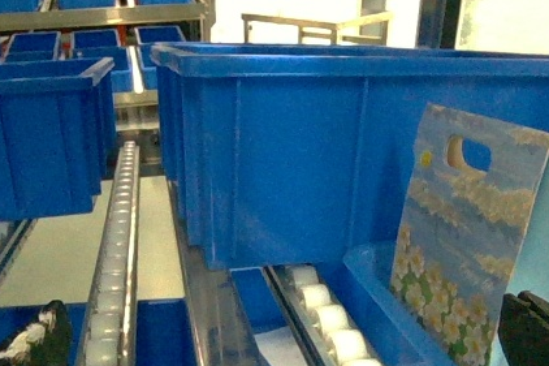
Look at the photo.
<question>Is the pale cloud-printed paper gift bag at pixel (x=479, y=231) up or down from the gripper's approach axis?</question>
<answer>down</answer>
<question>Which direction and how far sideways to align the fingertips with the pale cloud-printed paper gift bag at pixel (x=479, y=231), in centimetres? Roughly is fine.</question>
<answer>12 cm right</answer>
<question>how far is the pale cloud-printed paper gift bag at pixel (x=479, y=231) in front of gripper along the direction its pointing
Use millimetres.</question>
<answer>approx. 165 mm</answer>
